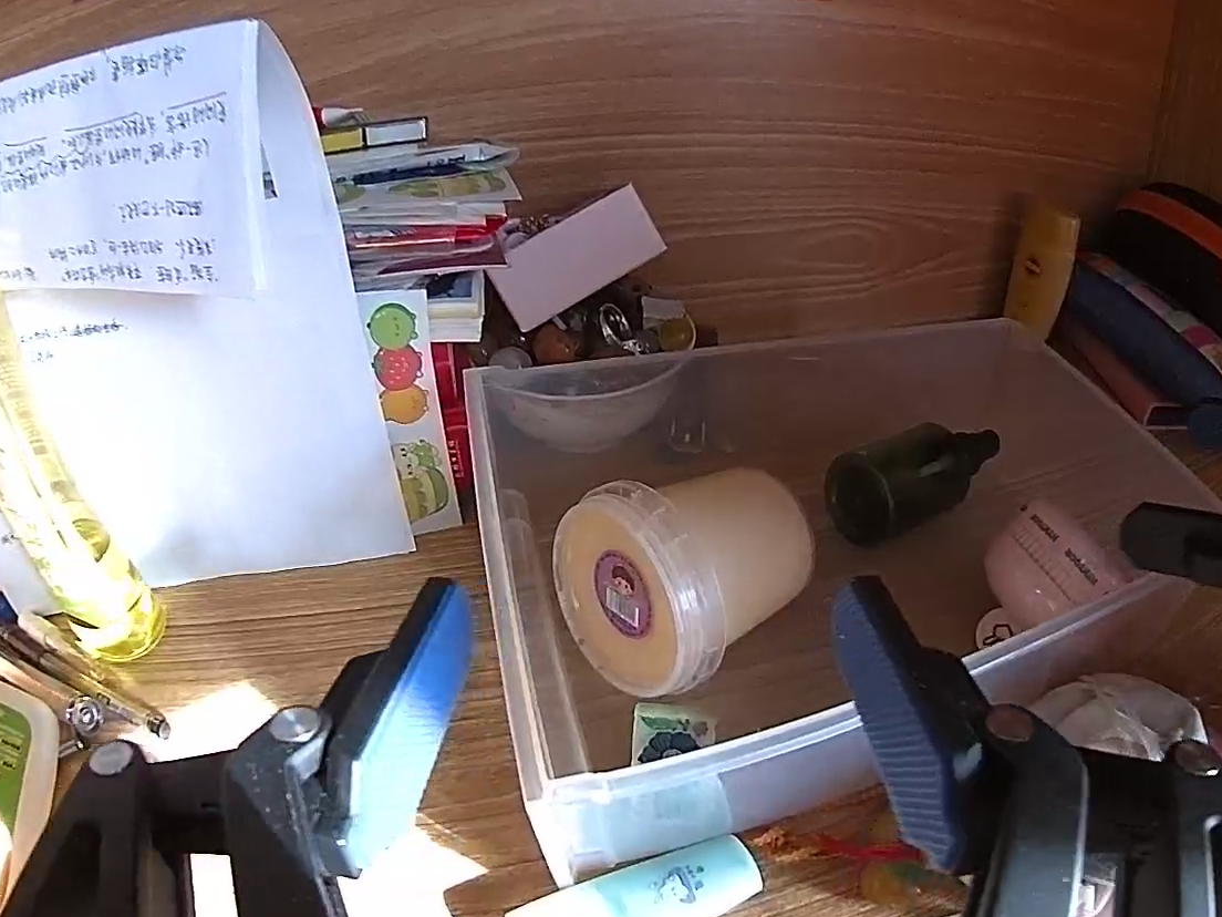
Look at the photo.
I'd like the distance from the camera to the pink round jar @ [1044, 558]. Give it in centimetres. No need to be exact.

Maybe 20 centimetres.

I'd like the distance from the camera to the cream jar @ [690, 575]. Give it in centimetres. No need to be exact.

Maybe 19 centimetres.

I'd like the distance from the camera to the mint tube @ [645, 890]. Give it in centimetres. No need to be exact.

Maybe 15 centimetres.

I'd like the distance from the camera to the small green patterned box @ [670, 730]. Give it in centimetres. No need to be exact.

Maybe 19 centimetres.

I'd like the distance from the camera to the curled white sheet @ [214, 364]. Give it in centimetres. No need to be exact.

Maybe 20 centimetres.

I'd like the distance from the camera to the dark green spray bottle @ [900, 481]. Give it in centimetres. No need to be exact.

Maybe 26 centimetres.

